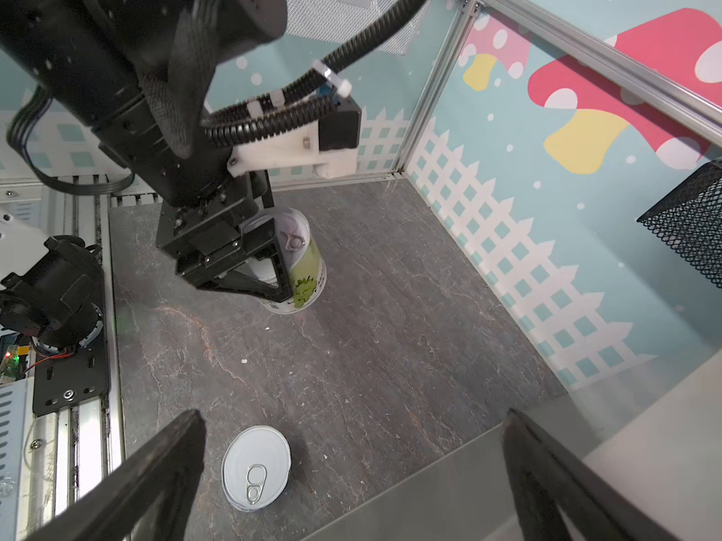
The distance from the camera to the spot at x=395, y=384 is 51.1 centimeters.
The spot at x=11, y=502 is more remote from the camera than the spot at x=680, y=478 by 15.9 centimeters.
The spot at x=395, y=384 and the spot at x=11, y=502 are 46.4 centimeters apart.
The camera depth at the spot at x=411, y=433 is 47.5 centimeters.
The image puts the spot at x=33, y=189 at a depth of 50.5 centimeters.
